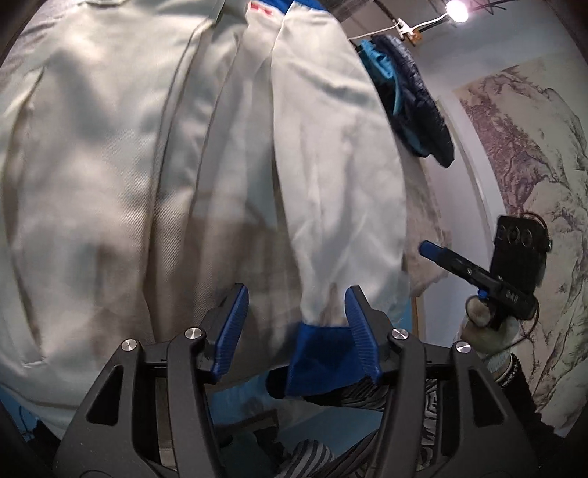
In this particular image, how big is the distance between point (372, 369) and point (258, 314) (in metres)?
0.07

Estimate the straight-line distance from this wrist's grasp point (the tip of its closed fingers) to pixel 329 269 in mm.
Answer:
26

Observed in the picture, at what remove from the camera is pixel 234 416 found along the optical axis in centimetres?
35.0

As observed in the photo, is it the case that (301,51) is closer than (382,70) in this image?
Yes

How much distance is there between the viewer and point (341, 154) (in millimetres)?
160

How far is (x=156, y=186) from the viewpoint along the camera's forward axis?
86 mm

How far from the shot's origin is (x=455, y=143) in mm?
928

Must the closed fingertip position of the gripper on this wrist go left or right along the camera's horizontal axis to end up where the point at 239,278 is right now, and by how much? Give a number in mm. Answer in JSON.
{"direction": "left", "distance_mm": 30}

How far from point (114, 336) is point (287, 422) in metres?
0.56

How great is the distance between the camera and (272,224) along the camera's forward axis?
143 millimetres

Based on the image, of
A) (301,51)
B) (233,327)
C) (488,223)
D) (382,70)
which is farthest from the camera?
(488,223)

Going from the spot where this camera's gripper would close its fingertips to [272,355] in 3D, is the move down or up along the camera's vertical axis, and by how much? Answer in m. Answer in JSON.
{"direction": "down", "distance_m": 0.039}

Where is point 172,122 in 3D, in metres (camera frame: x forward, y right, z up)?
(0.094, -0.063, 0.057)

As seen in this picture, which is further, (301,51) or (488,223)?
(488,223)

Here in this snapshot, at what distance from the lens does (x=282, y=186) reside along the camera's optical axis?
13.9cm

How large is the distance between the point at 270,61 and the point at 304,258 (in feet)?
0.68

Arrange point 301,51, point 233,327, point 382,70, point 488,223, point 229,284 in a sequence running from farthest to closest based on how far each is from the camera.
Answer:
point 488,223
point 382,70
point 301,51
point 229,284
point 233,327

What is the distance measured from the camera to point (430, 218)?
0.45 meters

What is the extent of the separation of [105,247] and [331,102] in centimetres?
19.6

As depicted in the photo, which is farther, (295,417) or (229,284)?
(295,417)

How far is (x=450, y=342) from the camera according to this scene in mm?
870

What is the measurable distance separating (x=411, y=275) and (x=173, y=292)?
304mm

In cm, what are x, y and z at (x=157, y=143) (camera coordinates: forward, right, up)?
(8.6, -6.5, 4.2)

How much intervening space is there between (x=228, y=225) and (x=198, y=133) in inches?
2.13

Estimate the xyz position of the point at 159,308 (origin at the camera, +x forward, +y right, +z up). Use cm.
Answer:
(8.0, -5.8, -3.2)

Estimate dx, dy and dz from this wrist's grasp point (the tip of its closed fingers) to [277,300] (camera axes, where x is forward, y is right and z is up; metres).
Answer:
(0.001, -0.011, -0.006)

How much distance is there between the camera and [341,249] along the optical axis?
14.6 centimetres
